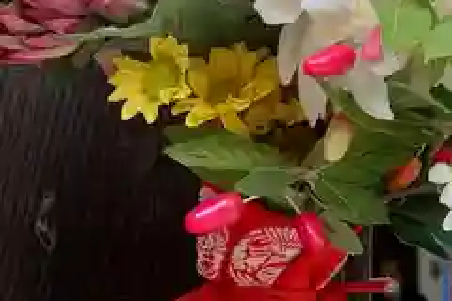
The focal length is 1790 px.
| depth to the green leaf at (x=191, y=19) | 54 centimetres |
